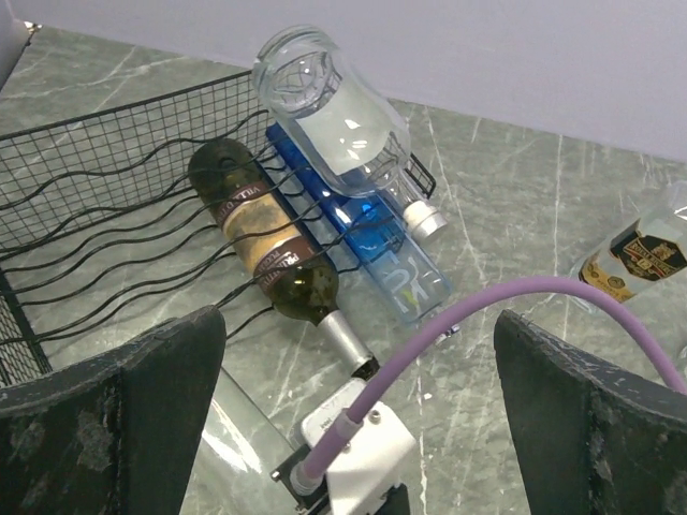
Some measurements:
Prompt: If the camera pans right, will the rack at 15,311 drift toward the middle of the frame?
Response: no

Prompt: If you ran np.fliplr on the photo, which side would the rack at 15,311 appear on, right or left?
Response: right

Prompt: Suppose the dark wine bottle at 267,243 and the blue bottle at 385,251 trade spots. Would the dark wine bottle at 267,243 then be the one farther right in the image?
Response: yes

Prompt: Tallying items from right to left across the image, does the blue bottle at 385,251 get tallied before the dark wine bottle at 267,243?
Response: yes

